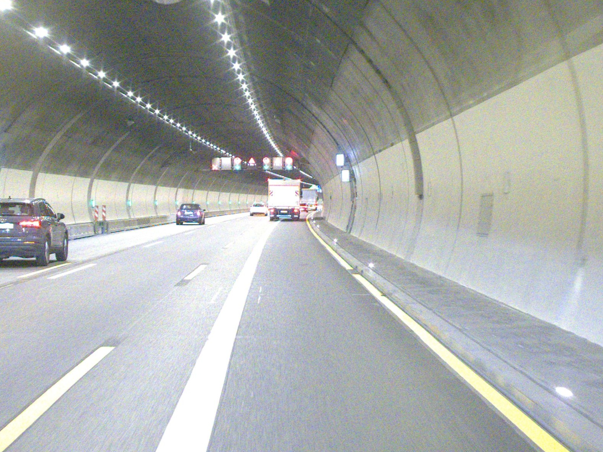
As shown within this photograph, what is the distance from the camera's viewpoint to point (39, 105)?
2318 inches

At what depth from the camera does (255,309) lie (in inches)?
757

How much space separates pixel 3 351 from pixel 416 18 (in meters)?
11.8

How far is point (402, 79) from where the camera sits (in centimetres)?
3050

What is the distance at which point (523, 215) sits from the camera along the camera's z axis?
19302 millimetres

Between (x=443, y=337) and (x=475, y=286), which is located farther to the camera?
(x=475, y=286)

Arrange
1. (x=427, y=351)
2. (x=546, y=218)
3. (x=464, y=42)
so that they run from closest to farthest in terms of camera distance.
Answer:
1. (x=427, y=351)
2. (x=546, y=218)
3. (x=464, y=42)

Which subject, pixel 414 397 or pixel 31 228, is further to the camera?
pixel 31 228

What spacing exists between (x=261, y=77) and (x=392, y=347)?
50.6m

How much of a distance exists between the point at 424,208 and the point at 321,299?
1277cm

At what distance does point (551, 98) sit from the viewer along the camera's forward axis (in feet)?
54.8

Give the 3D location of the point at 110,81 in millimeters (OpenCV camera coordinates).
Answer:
(-9147, -6890, 63267)

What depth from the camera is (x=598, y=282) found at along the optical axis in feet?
46.4

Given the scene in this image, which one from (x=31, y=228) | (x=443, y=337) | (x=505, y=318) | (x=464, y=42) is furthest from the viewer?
(x=31, y=228)

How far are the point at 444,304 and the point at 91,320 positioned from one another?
16.3 ft

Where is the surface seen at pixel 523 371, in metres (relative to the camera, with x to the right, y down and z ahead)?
(1.94, 1.27, 11.59)

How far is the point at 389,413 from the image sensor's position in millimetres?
9885

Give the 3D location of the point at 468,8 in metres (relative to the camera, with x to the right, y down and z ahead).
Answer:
(2.42, -3.13, 19.17)

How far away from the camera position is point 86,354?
13831 millimetres

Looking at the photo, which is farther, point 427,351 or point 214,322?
point 214,322

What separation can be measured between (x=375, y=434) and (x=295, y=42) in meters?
34.2

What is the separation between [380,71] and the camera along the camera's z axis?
32.8m

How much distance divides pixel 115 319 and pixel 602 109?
6.97m
